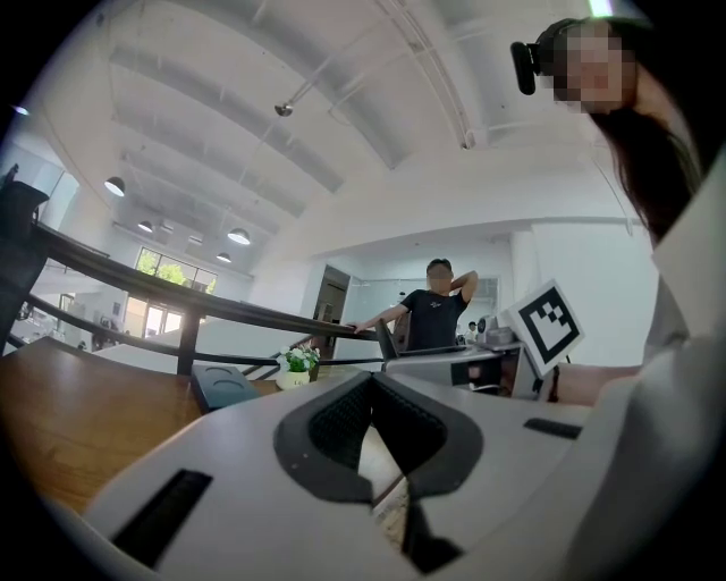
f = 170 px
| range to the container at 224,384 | 0.34m |
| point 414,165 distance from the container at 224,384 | 2.98m |
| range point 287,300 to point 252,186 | 2.71m |
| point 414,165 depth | 2.15m |
